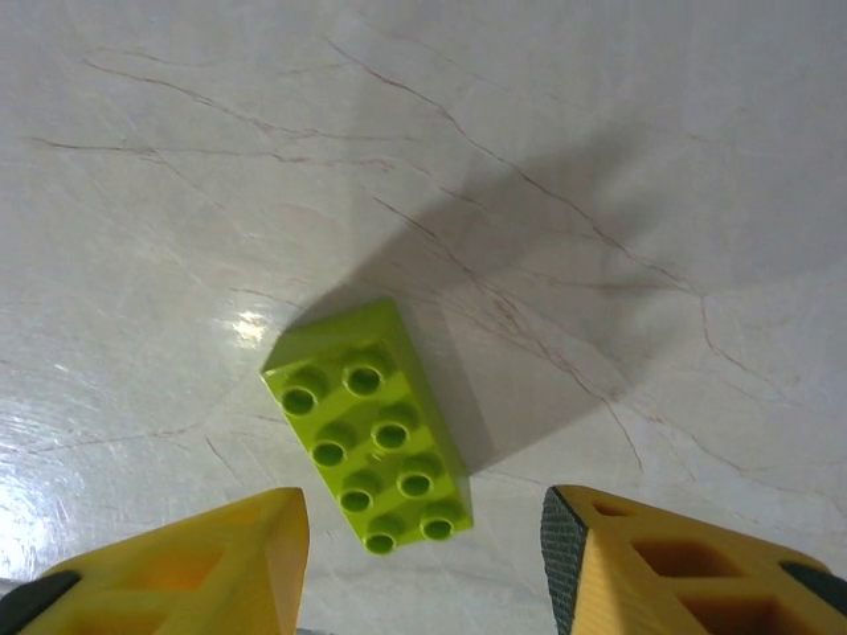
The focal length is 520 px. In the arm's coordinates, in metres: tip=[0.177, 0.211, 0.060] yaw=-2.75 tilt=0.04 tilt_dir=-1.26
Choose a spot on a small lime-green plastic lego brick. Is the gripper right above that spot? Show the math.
Small lime-green plastic lego brick: pixel (346, 377)
Spot straight below the gripper: (424, 413)
Error right in the image ≈ -0.017 m
Error up in the image ≈ 0.012 m
Image right, in the arm's axes = (cos(yaw), sin(yaw)) = (cos(-2.75), sin(-2.75)) = (-0.924, -0.382)
Image up, in the arm's axes = (-sin(yaw), cos(yaw)) = (0.382, -0.924)
Move = error right × image right + error up × image up = -0.017 × (-0.924, -0.382) + 0.012 × (0.382, -0.924) = (0.020, -0.005) m
Target = tip + move = (0.177, 0.211) + (0.020, -0.005) = (0.197, 0.206) m
Length of the move = √(0.020² + (-0.005)²) = 0.021 m
Lined up (within 0.02 m)? 0.021 ≥ 0.02, so no
